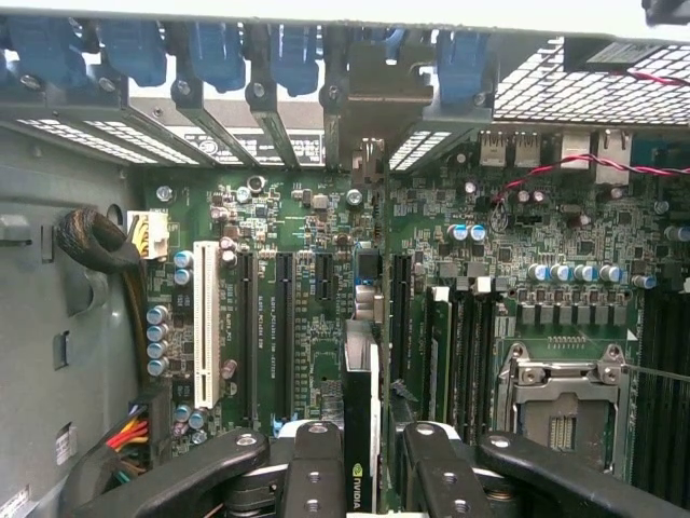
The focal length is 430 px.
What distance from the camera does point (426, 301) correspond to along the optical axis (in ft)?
0.76

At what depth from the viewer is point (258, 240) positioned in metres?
0.23

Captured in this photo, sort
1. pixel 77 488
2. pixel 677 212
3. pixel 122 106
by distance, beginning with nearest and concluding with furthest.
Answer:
pixel 122 106
pixel 77 488
pixel 677 212

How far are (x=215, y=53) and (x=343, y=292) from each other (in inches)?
5.85

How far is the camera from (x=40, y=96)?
0.11 metres

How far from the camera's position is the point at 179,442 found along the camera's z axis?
230 millimetres

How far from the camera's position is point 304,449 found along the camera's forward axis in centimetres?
9.6

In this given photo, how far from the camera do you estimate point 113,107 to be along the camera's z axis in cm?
11.6

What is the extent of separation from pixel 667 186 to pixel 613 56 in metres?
0.18

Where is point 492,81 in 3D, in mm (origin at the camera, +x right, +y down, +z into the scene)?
(41, -50, 115)

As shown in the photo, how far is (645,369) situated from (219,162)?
25.6 cm

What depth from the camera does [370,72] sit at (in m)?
0.11

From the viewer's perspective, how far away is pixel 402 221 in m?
0.23

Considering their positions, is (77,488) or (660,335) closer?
(77,488)

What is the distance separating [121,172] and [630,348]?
290 mm

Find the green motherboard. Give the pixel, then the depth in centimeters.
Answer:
[313,231], 22.8 centimeters

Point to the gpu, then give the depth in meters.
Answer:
(360, 416), 0.123 meters

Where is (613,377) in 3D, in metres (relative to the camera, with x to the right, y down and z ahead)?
(0.151, 0.063, 0.235)

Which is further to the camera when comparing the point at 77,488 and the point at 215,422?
the point at 215,422

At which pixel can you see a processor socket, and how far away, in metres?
(561, 393), 0.235 metres
